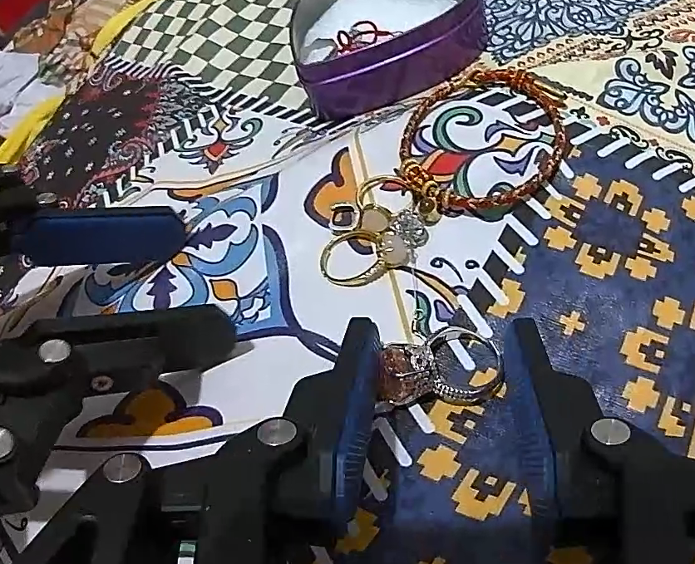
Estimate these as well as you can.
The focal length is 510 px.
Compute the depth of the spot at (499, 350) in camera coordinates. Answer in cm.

around 12.2 cm

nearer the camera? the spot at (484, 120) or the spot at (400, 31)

the spot at (484, 120)

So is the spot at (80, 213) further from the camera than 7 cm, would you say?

yes

